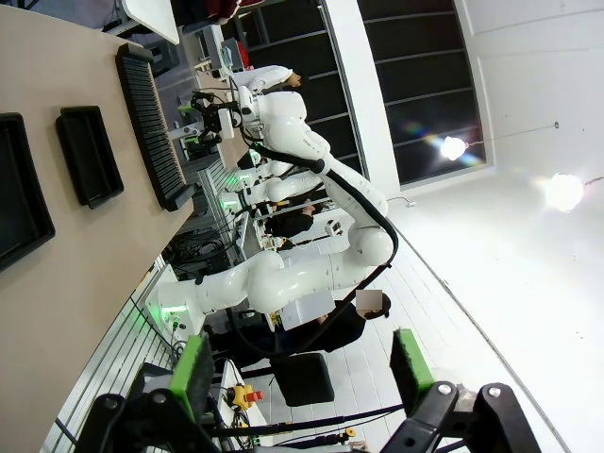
(1) Which is further off, the point at (139,241) or the point at (420,118)? Reply in plain English.
Solution: Seen from the camera, of the point at (139,241) and the point at (420,118) the further one is the point at (420,118).
(2) how far apart the point at (420,118) and the point at (139,241)
Round it. Reply in plain English.
Solution: Taking depth into account, the point at (420,118) and the point at (139,241) are 5.0 metres apart.
(3) Estimate depth: the point at (411,61). Round it. Reply in plain English.
Solution: The camera is separated from the point at (411,61) by 4.5 metres.
(4) From where this photo was taken, how far away is the point at (414,38)? Round it. Reply in plain English.
Solution: The distance from the camera to the point at (414,38) is 4.4 metres.
(5) what depth is the point at (454,52) at
Round it. Reply in plain English.
Solution: The depth of the point at (454,52) is 4.4 metres.
